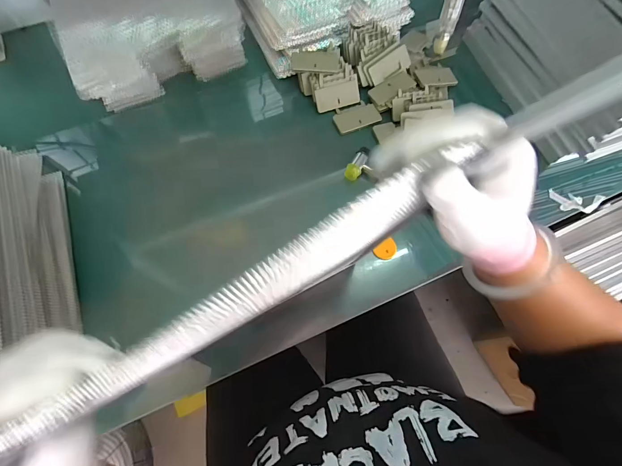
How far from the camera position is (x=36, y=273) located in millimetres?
404

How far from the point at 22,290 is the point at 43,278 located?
0.142 ft

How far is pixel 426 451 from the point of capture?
0.25m

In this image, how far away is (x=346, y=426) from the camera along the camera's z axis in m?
0.28

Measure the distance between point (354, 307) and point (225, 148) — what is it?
45.6cm

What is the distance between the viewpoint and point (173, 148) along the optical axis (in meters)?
0.68

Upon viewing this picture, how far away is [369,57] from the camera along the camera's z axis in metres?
0.60

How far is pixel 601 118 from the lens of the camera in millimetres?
482

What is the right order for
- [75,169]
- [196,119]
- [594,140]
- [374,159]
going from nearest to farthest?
1. [374,159]
2. [594,140]
3. [196,119]
4. [75,169]

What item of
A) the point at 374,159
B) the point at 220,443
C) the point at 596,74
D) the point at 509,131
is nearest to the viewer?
the point at 596,74

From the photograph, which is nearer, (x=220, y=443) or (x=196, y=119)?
(x=220, y=443)

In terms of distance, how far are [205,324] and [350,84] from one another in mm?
531

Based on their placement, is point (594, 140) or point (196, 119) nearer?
point (594, 140)

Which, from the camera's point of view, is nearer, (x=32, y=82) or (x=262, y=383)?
(x=262, y=383)

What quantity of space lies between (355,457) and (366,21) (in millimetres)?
701

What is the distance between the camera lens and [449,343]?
1.18 metres

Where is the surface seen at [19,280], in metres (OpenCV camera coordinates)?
(-0.340, 0.055, 0.375)

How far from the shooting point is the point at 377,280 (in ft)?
1.81

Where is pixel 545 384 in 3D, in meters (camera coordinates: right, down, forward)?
(0.219, 0.142, 0.300)

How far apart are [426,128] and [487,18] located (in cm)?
61.1

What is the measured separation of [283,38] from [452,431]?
61.9cm

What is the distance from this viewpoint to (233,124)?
0.72 meters

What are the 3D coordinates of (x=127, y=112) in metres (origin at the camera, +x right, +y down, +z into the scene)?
(-0.350, -0.229, 0.612)
